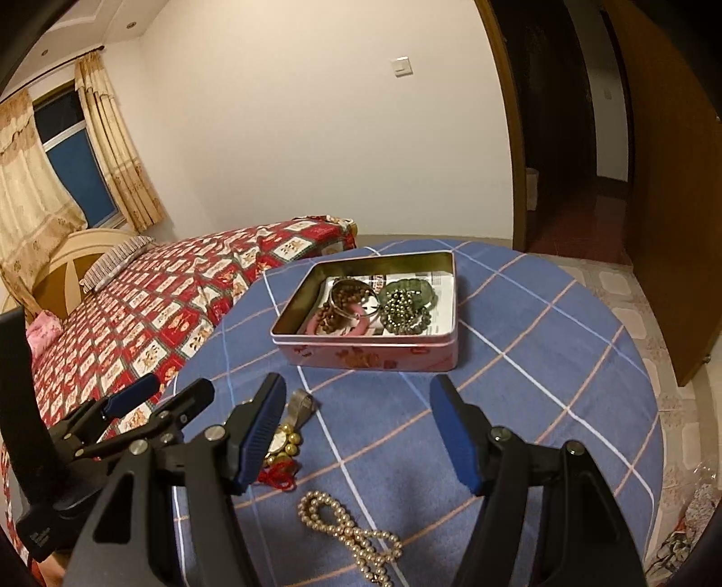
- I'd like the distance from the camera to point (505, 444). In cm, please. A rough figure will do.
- 7 cm
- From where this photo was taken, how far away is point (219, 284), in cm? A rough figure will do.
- 53 cm
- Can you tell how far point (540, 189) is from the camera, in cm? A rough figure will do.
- 186 cm
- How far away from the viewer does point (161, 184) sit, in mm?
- 1743 mm
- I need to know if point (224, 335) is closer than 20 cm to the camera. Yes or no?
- No
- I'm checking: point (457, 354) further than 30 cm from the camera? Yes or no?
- No
